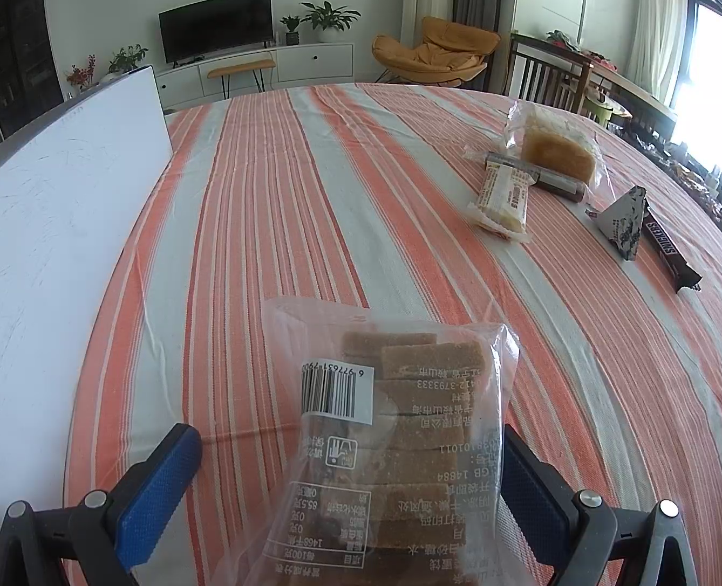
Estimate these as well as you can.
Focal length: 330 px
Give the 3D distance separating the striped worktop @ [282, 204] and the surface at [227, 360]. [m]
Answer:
0.114
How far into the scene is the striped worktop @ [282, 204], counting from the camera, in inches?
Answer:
8.0
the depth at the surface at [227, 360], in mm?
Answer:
126
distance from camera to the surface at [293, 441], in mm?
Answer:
106
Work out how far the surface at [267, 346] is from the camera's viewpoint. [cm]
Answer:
13.2
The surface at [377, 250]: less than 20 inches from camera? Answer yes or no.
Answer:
Yes.
